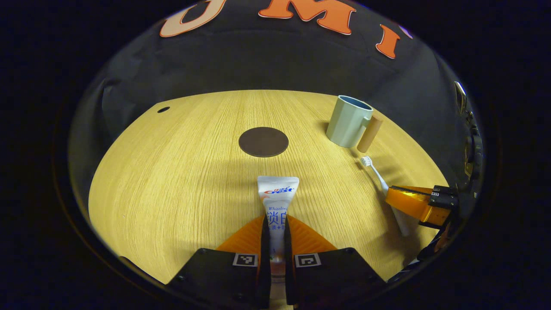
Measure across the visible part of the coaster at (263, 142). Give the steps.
Physical span ≈ 9.0 cm
Edge pixels: (238, 142), (288, 142)
Span in pixels = 288 - 238 = 50 px
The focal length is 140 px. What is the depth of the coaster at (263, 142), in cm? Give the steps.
Distance = focal length * physical span / span in pixels = 140 * 9.0 / 50 = 25.2 cm
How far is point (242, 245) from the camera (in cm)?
7.9
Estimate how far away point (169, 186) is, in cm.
15.8
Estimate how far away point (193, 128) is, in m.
0.27
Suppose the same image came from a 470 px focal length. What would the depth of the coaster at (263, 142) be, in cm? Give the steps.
Distance = focal length * physical span / span in pixels = 470 * 9.0 / 50 = 84.6 cm
